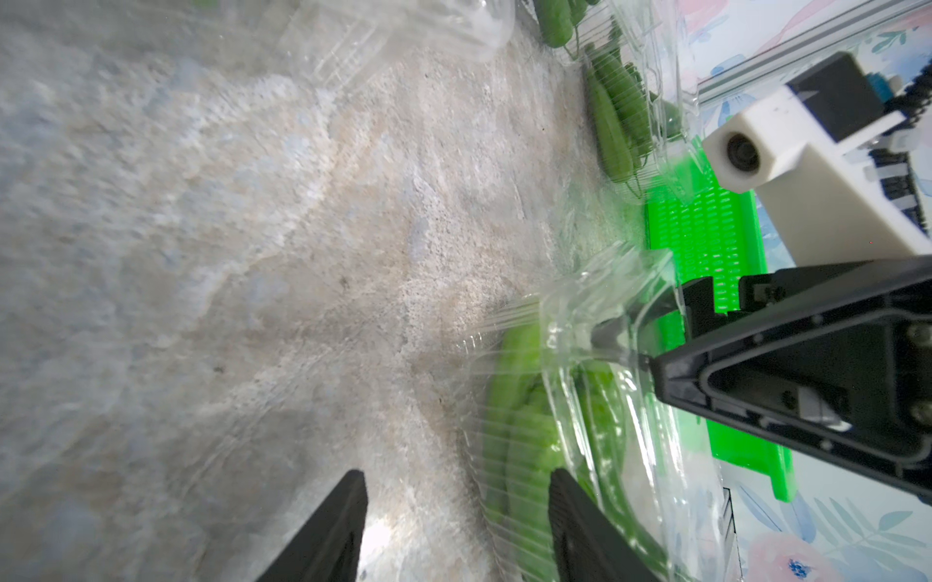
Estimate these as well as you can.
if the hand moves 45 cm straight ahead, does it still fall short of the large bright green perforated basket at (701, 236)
Nope
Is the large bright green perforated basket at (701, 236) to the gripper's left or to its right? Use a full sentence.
Aligning the TCP with the large bright green perforated basket at (701, 236) requires a shift to the right.
